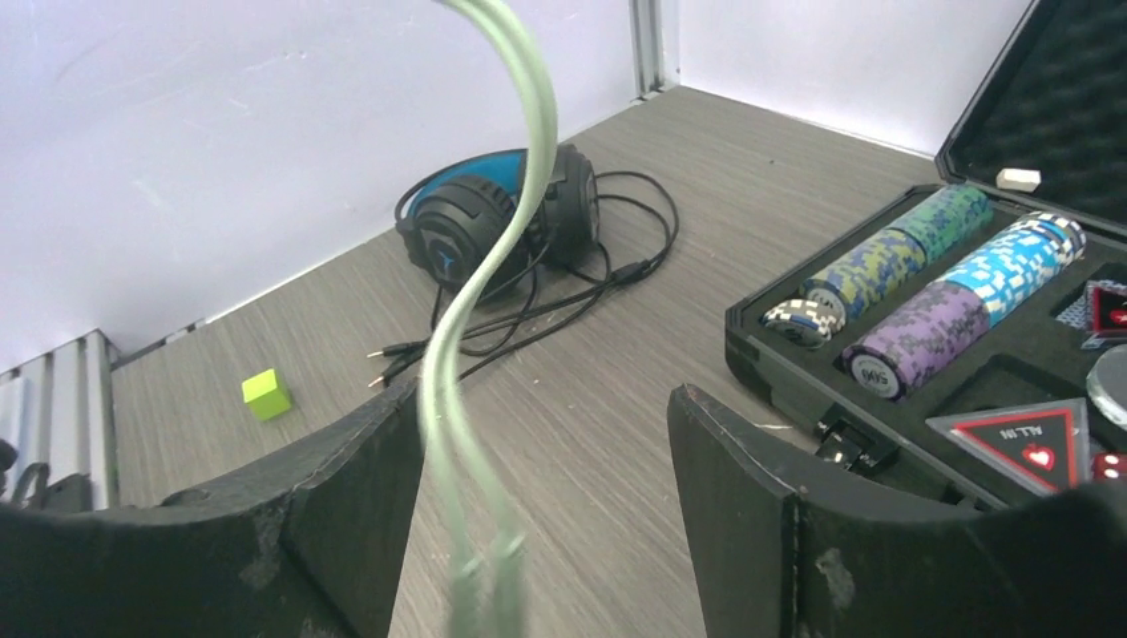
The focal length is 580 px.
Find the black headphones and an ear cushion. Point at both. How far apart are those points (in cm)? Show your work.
Black headphones: at (452, 225), depth ≈ 43.0 cm
Ear cushion: at (565, 225), depth ≈ 44.8 cm
Difference in the image plane ≈ 8.5 cm
Depth difference = 44.8 − 43.0 = 1.8 cm
Distance = √(difference in the image plane² + depth difference²) = √(8.5² + 1.8²) = 8.7 cm
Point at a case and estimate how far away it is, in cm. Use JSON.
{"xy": [1042, 122], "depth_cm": 38.0}
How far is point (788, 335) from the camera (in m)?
0.336
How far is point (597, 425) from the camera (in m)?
0.378
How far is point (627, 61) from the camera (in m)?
0.779
